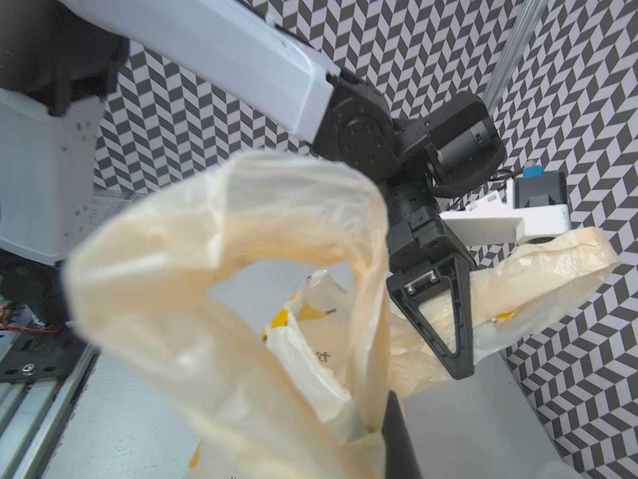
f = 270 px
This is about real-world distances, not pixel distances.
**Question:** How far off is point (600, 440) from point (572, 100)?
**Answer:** ~20.7 inches

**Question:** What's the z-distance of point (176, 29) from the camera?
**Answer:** ~7.8 inches

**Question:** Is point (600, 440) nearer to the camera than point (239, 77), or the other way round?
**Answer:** point (239, 77)

